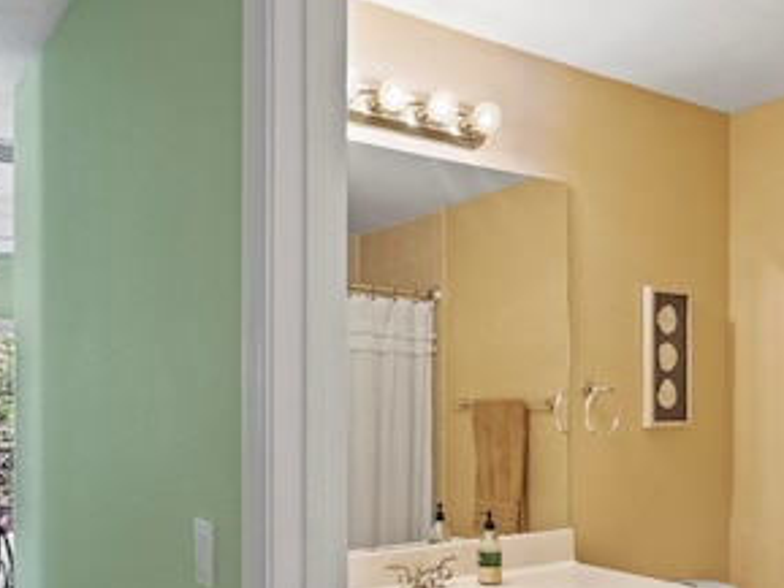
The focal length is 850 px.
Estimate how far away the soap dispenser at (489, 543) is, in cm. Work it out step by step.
Edge pixels: (488, 511), (490, 585)
Physical span ≈ 20.1 cm
Span in the image = sqrt((490 - 488)^2 + (585 - 511)^2) = 74 px
Depth = focal length * physical span / span in the image = 850 * 20.1 / 74 = 230.9 cm
